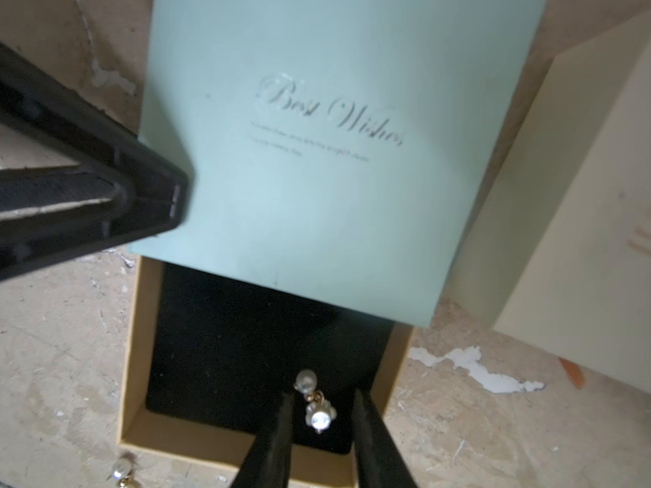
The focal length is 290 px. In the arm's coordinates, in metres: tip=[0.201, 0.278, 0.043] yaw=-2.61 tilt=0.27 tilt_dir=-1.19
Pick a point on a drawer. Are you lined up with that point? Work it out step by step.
Drawer: at (224, 446)
Spot straight below the gripper: (321, 384)
Error right in the picture ≈ -0.038 m
Error up in the picture ≈ -0.023 m
Picture right, in the arm's axes = (cos(yaw), sin(yaw)) = (cos(-2.61), sin(-2.61)) = (-0.862, -0.507)
Picture up, in the arm's axes = (-sin(yaw), cos(yaw)) = (0.507, -0.862)
Move = error right × picture right + error up × picture up = -0.038 × (-0.862, -0.507) + (-0.023) × (0.507, -0.862) = (0.021, 0.039) m
Goal = tip + move = (0.201, 0.278) + (0.021, 0.039) = (0.222, 0.317) m
Distance to move = √(0.021² + 0.039²) = 0.044 m
Lined up (within 0.02 m)? 0.044 ≥ 0.02, so no
